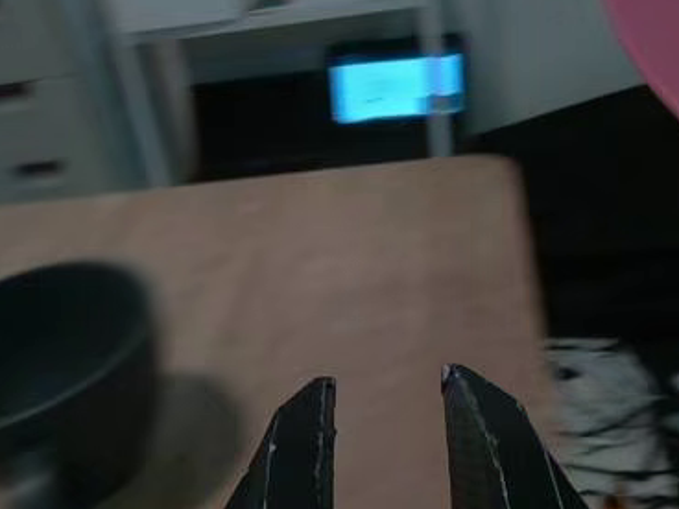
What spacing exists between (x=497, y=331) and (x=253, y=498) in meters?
0.303

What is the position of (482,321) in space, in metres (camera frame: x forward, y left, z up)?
(0.374, -0.071, -0.034)

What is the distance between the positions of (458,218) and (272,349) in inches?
5.99

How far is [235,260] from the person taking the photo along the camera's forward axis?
47.4cm

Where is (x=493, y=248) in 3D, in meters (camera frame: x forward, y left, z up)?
(0.431, -0.087, 0.003)

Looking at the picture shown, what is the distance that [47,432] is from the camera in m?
0.256

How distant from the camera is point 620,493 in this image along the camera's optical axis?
37.44 inches

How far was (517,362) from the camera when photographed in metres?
0.343

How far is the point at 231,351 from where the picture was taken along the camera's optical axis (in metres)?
0.391

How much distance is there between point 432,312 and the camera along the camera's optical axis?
38.9 centimetres

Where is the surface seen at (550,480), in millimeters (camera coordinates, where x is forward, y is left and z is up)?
(78, -22, -24)

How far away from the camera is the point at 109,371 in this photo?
26.5cm

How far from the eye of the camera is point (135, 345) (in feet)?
0.914

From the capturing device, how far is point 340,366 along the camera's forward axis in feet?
1.197

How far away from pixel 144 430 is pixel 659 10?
0.241 meters

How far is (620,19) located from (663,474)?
94.3 cm
